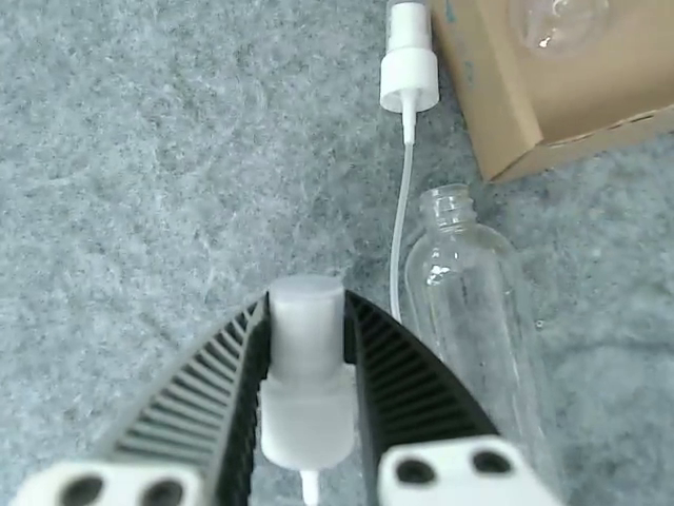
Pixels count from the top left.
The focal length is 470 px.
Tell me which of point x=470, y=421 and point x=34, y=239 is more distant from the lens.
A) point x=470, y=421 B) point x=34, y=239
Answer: B) point x=34, y=239
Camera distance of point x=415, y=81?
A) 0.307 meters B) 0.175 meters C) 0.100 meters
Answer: B) 0.175 meters
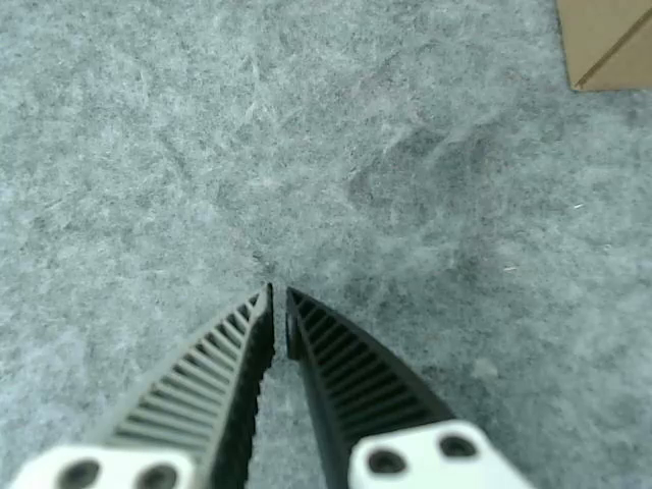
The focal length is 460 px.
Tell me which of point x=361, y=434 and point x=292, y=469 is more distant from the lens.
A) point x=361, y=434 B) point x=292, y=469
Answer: B) point x=292, y=469
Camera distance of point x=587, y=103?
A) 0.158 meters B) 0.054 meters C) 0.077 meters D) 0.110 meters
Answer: A) 0.158 meters
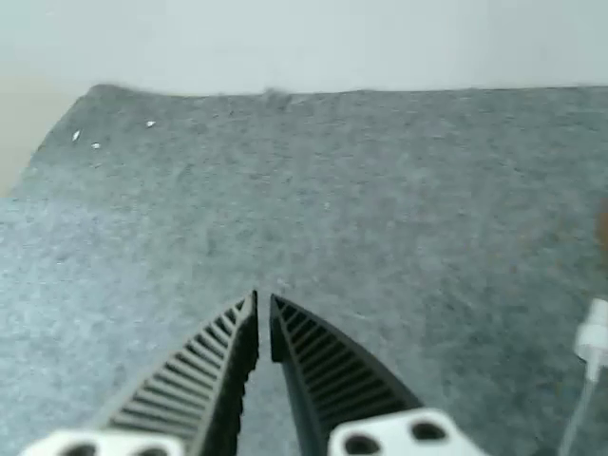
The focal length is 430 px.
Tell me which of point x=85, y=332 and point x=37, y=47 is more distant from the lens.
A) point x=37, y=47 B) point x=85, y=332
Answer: A) point x=37, y=47
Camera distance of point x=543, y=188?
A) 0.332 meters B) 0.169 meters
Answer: A) 0.332 meters
